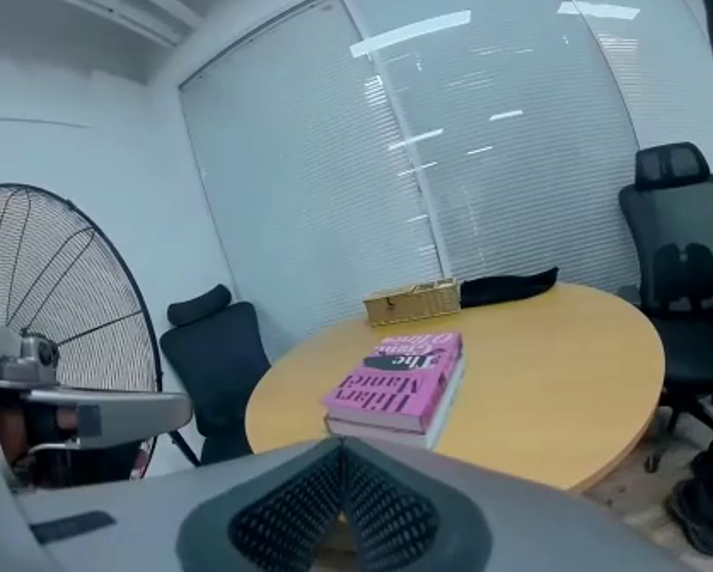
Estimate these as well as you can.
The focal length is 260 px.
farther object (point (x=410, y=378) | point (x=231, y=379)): point (x=231, y=379)
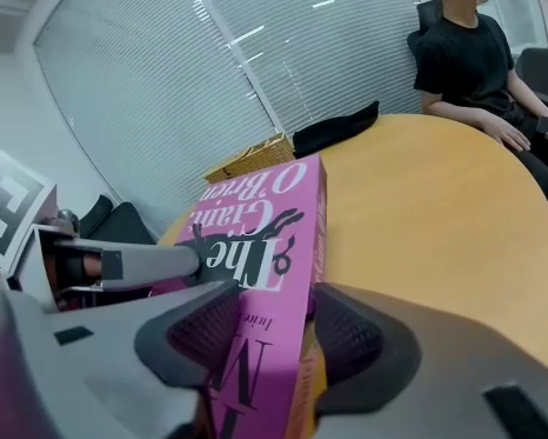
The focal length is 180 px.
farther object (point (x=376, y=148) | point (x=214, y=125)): point (x=214, y=125)
